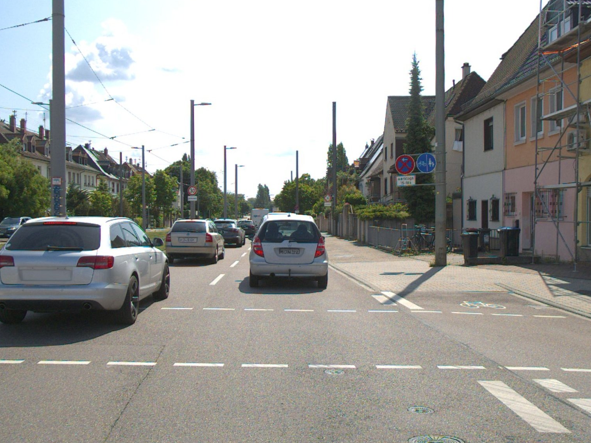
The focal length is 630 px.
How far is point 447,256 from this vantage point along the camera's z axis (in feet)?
76.2

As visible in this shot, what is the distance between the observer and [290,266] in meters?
13.2

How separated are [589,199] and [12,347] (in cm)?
1720

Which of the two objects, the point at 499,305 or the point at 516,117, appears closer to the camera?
the point at 499,305

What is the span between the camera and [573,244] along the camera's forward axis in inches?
788

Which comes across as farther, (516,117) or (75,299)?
(516,117)

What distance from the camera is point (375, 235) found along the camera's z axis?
33130 millimetres

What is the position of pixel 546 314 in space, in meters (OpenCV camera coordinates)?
(4.26, 1.51, 10.74)

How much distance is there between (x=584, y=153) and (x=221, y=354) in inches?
630

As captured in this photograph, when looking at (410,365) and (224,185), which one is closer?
(410,365)

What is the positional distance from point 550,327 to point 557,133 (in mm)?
13544

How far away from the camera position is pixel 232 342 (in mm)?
7861

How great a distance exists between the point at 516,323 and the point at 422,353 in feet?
10.2

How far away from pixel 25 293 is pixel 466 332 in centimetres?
570

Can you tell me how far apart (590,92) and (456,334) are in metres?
13.4

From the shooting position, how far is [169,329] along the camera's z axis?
8.65m

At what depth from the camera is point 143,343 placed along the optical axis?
772 centimetres

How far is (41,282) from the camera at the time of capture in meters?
7.67

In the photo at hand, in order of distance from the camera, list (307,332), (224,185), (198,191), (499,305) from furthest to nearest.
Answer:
(224,185) → (198,191) → (499,305) → (307,332)

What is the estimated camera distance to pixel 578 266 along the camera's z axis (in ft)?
58.2

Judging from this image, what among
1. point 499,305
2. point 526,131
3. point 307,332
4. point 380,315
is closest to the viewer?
point 307,332

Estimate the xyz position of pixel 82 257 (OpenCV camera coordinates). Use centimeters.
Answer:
(-265, 43, 781)

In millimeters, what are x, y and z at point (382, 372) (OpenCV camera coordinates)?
(905, 1495, 6588)
